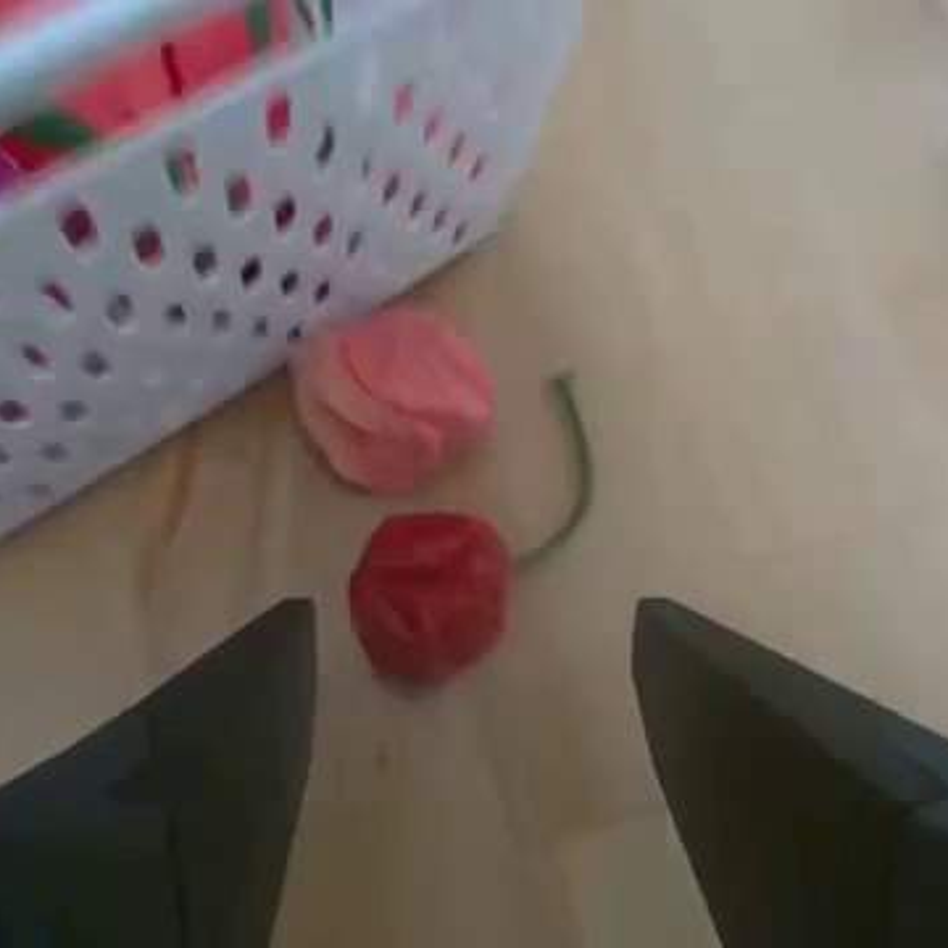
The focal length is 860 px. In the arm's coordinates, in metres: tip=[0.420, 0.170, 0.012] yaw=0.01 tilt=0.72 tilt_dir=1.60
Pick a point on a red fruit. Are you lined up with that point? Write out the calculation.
Red fruit: at (433, 570)
Going straight down, the gripper lands at: (483, 642)
Gap right in the picture ≈ -0.007 m
Gap up in the picture ≈ 0.009 m
Picture right, in the arm's axes = (cos(yaw), sin(yaw)) = (cos(0.01), sin(0.01)) = (1.000, 0.010)
Picture up, in the arm's axes = (-sin(yaw), cos(yaw)) = (-0.010, 1.000)
Move = gap right × picture right + gap up × picture up = -0.007 × (1.000, 0.010) + 0.009 × (-0.010, 1.000) = (-0.007, 0.009) m
Goal = tip + move = (0.420, 0.170) + (-0.007, 0.009) = (0.413, 0.179) m
Distance to move = √((-0.007)² + 0.009²) = 0.011 m
Lined up (within 0.02 m)? 0.011 < 0.02, so yes
